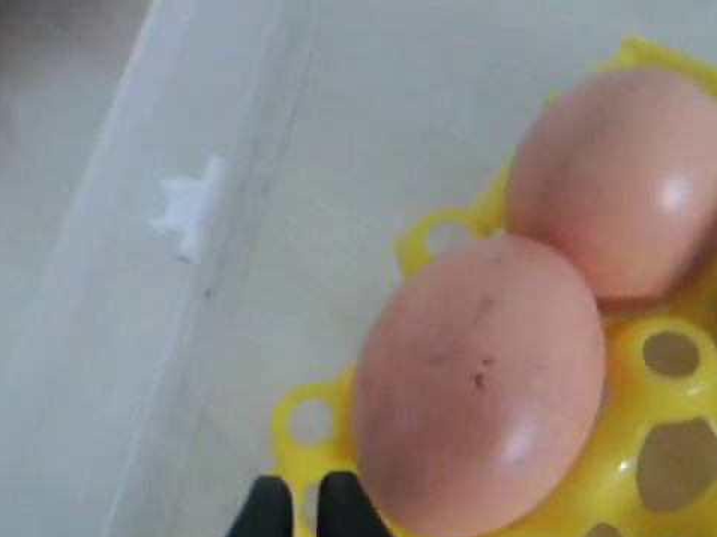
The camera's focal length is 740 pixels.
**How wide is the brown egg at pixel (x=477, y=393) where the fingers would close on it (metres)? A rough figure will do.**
Something like 0.04m.

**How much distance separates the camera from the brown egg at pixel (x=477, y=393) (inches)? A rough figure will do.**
I'd say 5in.

